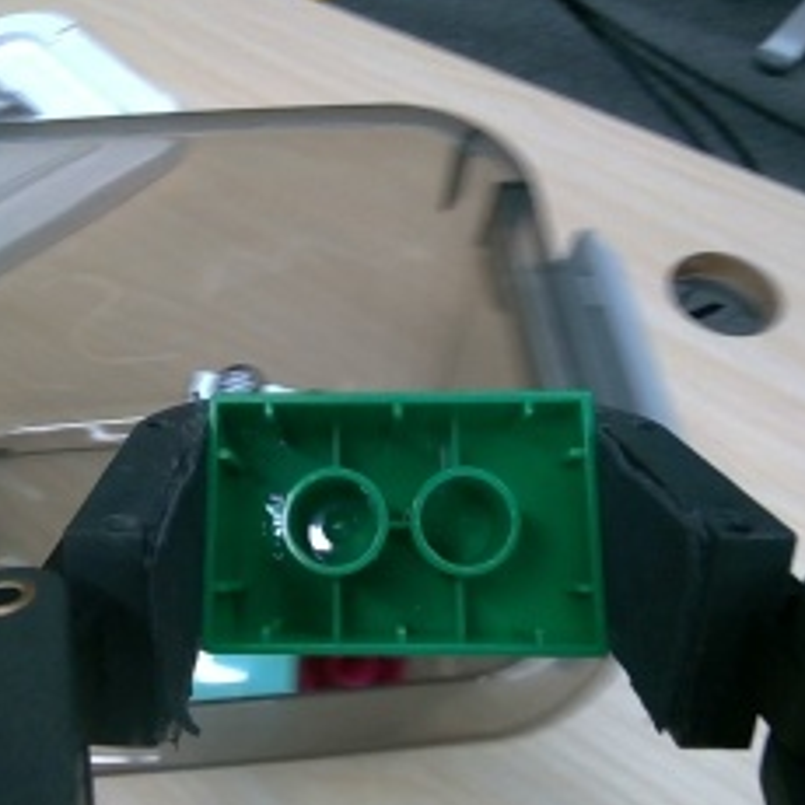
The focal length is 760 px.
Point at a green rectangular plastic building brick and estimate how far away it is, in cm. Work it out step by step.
Position in the image: (404, 526)
Endpoints: (406, 393), (406, 652)
Size in the image = 652 - 393 = 259 px
Real size ≈ 2.9 cm
Depth = focal length · real size / size in the image = 760 · 2.9 / 259 = 8.5 cm
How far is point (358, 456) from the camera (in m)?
0.092
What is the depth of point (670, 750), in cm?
24.1
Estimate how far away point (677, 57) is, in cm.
147.2
